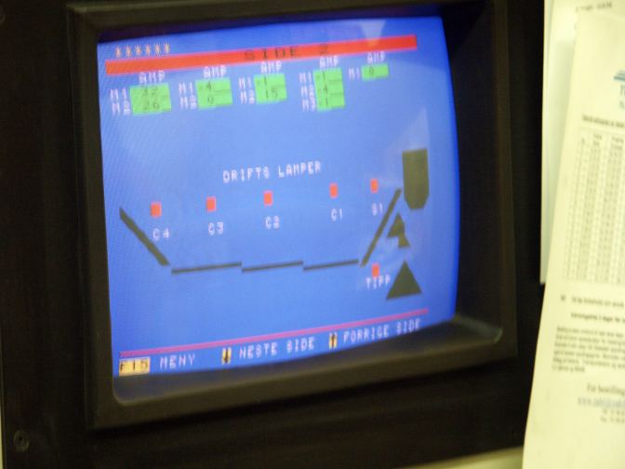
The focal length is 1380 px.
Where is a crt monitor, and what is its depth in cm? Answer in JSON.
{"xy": [276, 190], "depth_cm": 100.6}
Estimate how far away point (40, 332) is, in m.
0.954
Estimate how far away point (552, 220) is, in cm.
108.5
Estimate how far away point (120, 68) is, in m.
0.961
